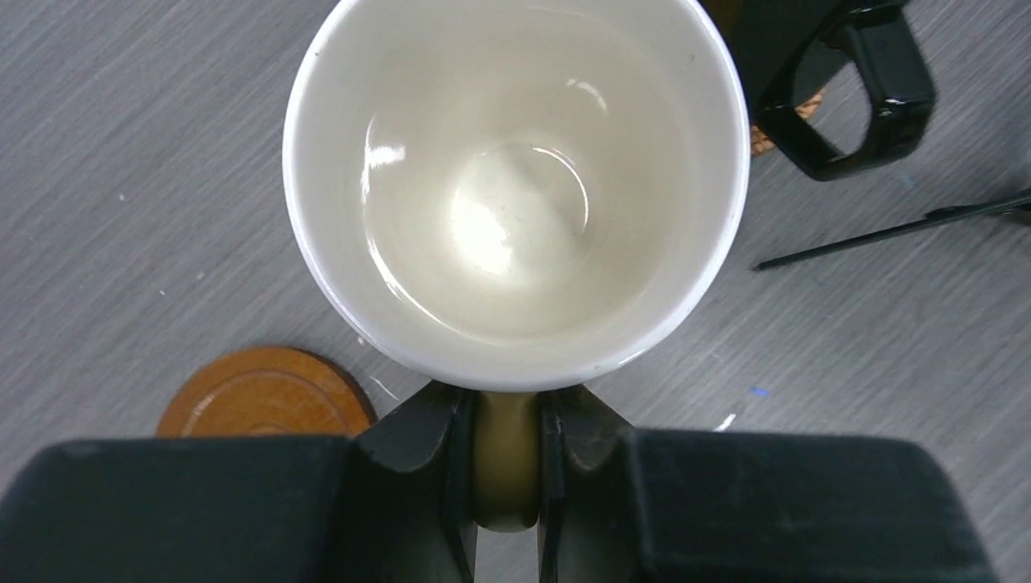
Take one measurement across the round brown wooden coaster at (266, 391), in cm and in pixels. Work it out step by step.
True size ≈ 8.8 cm
Opposite edges: (178, 392), (361, 391)
Size in pixels = sqrt((361 - 178)^2 + (392 - 391)^2) = 183 px
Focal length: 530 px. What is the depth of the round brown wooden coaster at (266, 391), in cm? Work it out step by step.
Distance from the camera = focal length * true size / size in pixels = 530 * 8.8 / 183 = 25.5 cm
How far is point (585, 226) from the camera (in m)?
0.136
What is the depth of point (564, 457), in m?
0.074
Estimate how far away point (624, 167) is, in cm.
12.3
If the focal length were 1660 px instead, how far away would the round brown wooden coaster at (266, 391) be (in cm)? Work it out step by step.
Distance from the camera = focal length * true size / size in pixels = 1660 * 8.8 / 183 = 79.8 cm
